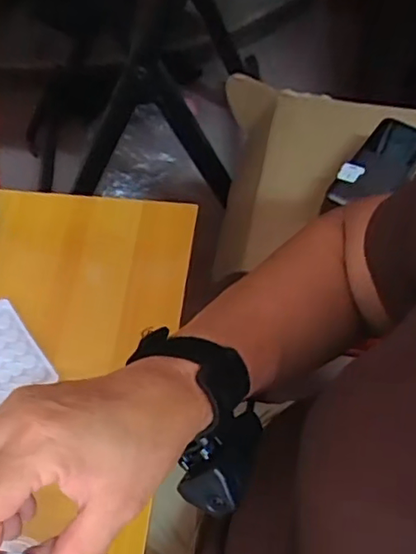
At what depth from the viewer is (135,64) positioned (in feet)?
2.468

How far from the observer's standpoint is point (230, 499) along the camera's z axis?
0.292 m

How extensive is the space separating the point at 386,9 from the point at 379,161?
0.855m

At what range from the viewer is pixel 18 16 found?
1.349 m

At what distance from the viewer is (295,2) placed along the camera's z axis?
1576mm

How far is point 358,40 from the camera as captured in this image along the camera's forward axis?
56.41 inches

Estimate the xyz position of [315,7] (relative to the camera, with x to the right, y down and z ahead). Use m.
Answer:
(0.212, -0.538, 1.421)

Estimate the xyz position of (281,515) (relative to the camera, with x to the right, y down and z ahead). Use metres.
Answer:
(0.040, 0.133, 0.293)

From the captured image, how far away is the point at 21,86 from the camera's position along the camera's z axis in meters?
1.416

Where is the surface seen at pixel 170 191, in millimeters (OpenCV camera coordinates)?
(-90, -163, 1286)

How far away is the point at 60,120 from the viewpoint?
1288 millimetres

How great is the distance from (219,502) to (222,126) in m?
1.229

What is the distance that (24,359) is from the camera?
1.459 ft

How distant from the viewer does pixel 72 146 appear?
1294mm
